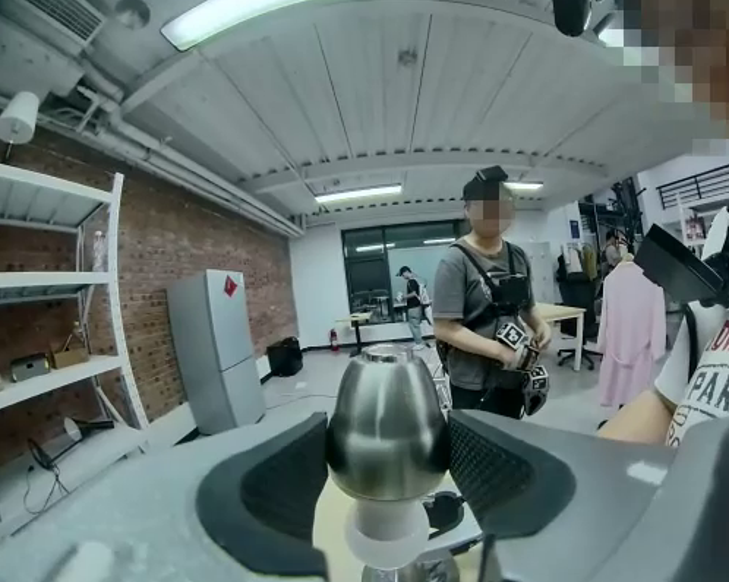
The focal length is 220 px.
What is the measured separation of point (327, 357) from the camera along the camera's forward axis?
12.697 ft

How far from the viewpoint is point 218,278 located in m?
1.679

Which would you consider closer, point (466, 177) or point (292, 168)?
point (292, 168)

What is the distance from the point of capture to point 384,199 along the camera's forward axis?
3.930 metres

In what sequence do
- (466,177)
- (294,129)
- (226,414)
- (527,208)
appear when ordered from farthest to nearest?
(527,208) → (466,177) → (294,129) → (226,414)

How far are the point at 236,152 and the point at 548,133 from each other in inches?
137.23

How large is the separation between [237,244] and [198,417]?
7.052 feet

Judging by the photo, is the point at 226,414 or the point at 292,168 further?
the point at 292,168

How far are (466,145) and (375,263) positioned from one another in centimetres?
268.2

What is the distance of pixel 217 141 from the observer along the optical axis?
5.772ft

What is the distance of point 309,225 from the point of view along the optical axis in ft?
14.299

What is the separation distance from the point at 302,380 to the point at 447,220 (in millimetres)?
4005

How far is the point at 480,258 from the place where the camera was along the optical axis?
71.9 centimetres

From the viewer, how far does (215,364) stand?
1.553 meters

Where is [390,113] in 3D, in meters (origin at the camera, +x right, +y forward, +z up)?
(0.214, 1.769, 1.677)

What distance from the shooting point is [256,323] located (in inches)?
119.18

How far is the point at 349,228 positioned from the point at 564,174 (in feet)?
13.185

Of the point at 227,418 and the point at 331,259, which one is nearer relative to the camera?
the point at 227,418

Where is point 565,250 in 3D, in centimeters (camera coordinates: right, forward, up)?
(439.9, 375.7, 97.3)

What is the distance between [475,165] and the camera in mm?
2376

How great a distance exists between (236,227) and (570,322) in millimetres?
4473

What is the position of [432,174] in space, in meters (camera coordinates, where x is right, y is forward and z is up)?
(1.001, 3.054, 1.775)

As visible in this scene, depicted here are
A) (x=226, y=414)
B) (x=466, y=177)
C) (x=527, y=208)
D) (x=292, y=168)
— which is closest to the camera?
(x=226, y=414)
